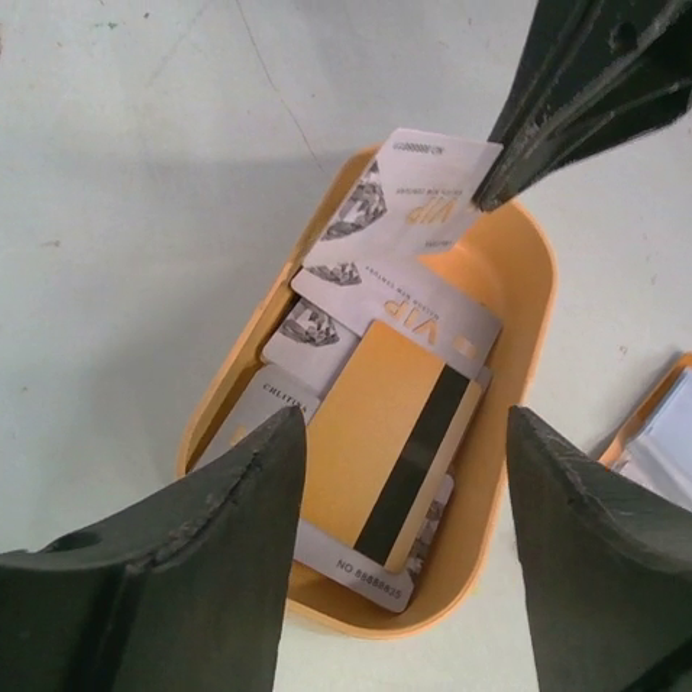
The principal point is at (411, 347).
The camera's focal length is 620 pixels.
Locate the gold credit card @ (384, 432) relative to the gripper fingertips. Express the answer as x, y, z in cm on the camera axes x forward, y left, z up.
(8.6, 0.9, -1.5)
